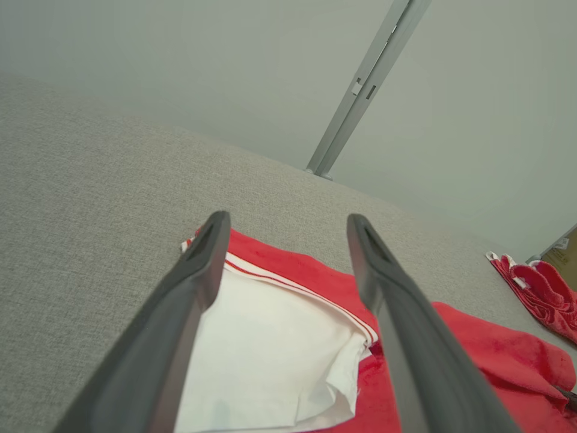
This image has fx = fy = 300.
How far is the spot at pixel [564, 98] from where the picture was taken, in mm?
694 millimeters
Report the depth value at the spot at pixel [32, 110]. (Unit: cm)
26.9 centimeters
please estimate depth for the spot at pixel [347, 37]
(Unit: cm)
57.9 centimeters
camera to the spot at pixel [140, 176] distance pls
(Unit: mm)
264 millimeters
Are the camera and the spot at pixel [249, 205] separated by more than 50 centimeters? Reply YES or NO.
NO
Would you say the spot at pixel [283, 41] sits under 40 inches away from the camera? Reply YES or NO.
YES
